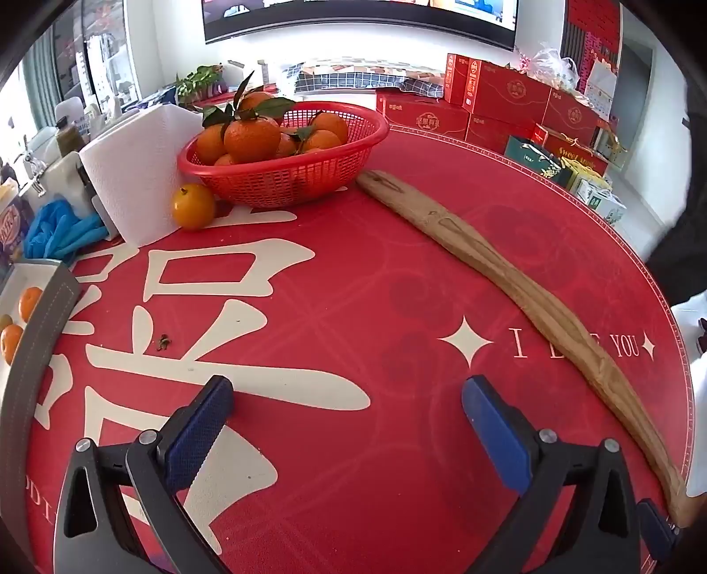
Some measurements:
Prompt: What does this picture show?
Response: A two-fingered gripper is held over a red-covered table with a basket of oranges, a white paper roll and a long wooden stick on it.

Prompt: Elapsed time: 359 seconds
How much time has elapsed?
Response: 359 seconds

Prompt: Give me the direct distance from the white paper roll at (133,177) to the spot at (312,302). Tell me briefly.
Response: About 159 millimeters.

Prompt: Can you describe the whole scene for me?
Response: A round table with a red cover printed with large pale characters fills most of the view, with orange fruit, a paper roll and a wooden stick resting on it. Behind it are a screen on a white wall and a pile of mostly red boxes. Two dark gripper fingers with blue pads reach in from the bottom.

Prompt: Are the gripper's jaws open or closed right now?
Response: The jaws are open.

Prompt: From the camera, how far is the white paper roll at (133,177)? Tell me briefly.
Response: 132 millimeters, roughly.

